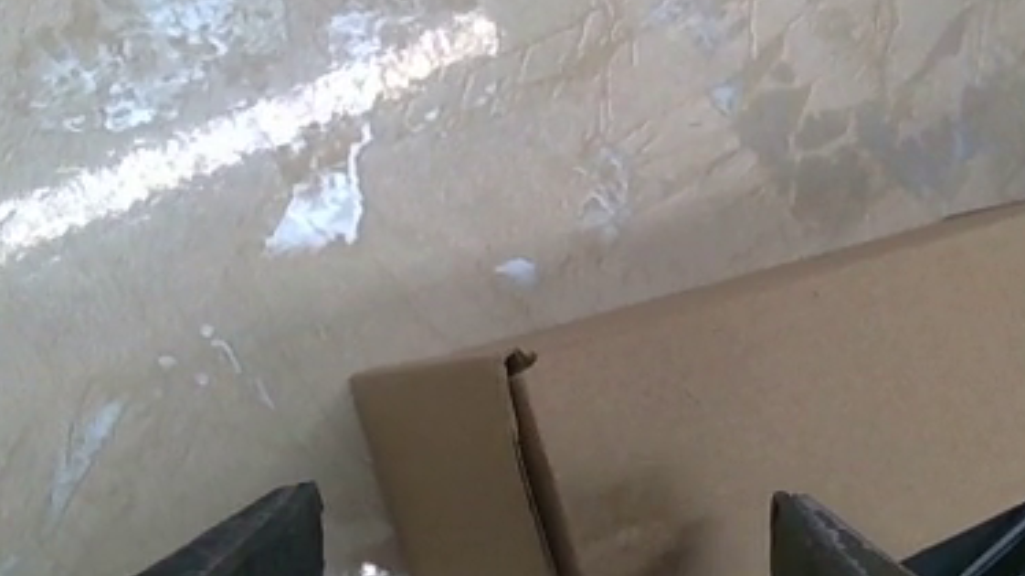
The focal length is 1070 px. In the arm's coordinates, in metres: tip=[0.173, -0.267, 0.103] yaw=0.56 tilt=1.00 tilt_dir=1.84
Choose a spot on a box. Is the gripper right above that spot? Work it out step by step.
Box: at (579, 473)
Spot straight below the gripper: (491, 505)
Error right in the image ≈ 0.008 m
Error up in the image ≈ 0.006 m
Image right, in the arm's axes = (cos(yaw), sin(yaw)) = (cos(0.56), sin(0.56)) = (0.847, 0.531)
Image up, in the arm's axes = (-sin(yaw), cos(yaw)) = (-0.531, 0.847)
Move = error right * image right + error up * image up = 0.008 * (0.847, 0.531) + 0.006 * (-0.531, 0.847) = (0.004, 0.009) m
New position = tip + move = (0.173, -0.267) + (0.004, 0.009) = (0.177, -0.258) m
Distance to move = sqrt(0.004^2 + 0.009^2) = 0.010 m
Lined up (within 0.02 m)? 0.010 < 0.02, so yes
